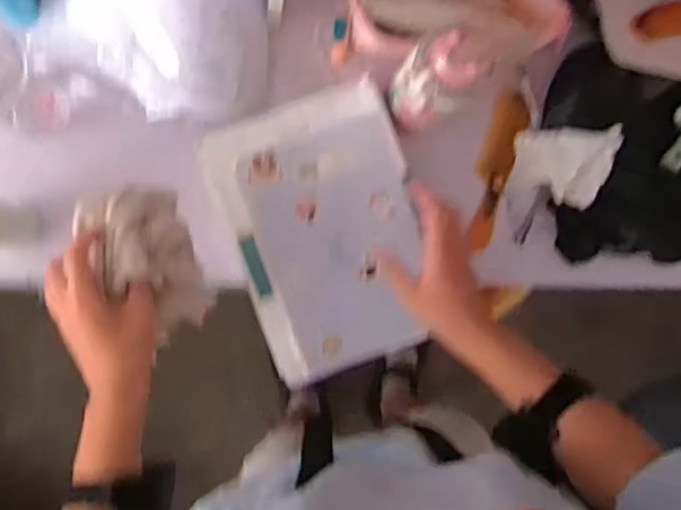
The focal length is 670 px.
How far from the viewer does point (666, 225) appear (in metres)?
0.788

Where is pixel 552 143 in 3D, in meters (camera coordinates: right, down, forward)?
(0.248, -0.130, 0.782)

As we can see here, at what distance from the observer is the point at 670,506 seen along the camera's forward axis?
0.427 m

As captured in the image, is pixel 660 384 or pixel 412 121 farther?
pixel 660 384

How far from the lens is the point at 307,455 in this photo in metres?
0.663

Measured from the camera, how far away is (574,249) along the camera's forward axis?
2.675 ft

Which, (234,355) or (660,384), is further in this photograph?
(660,384)

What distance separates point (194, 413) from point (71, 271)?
0.812 meters

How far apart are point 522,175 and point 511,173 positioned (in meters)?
0.013

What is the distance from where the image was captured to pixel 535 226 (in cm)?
80.5

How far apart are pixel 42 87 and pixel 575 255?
62.5 cm

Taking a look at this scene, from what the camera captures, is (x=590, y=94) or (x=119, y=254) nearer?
(x=119, y=254)

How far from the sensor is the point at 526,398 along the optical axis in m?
0.533

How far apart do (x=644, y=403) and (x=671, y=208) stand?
90.4cm

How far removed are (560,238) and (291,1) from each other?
43.0 centimetres

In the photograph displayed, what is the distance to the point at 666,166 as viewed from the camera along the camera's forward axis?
0.786m

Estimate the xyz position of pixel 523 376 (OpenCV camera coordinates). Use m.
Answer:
(0.147, 0.098, 0.543)

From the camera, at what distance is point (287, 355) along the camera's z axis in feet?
2.409

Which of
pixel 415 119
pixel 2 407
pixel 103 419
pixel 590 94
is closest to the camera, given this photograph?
pixel 103 419

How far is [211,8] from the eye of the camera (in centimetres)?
69.6

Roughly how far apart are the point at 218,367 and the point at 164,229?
2.525 feet

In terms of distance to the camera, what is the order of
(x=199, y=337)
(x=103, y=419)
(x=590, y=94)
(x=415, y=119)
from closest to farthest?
(x=103, y=419)
(x=415, y=119)
(x=590, y=94)
(x=199, y=337)

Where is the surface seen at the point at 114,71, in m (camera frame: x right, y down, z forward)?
(-0.256, -0.208, 0.751)
